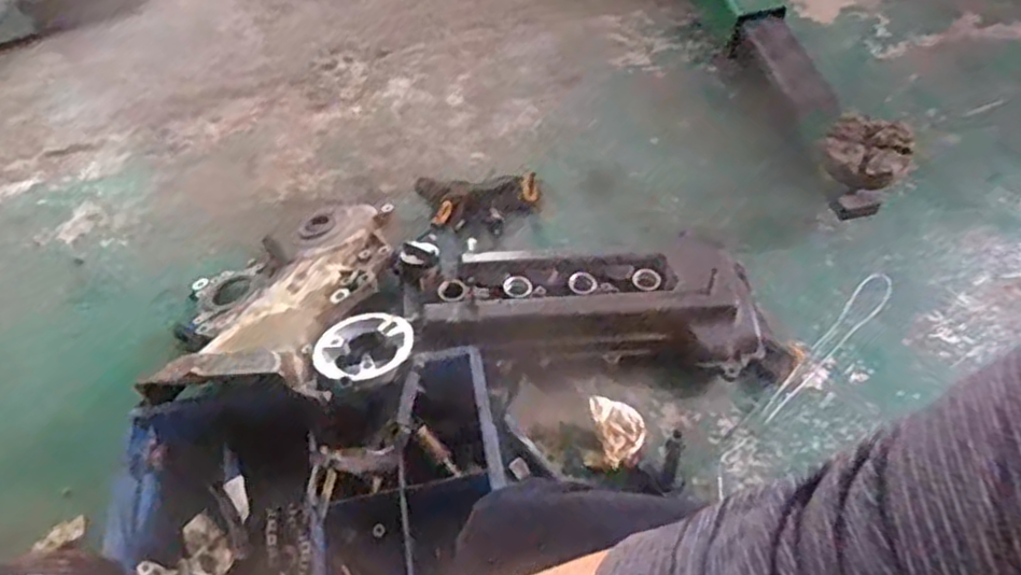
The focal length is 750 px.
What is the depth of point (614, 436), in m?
0.914
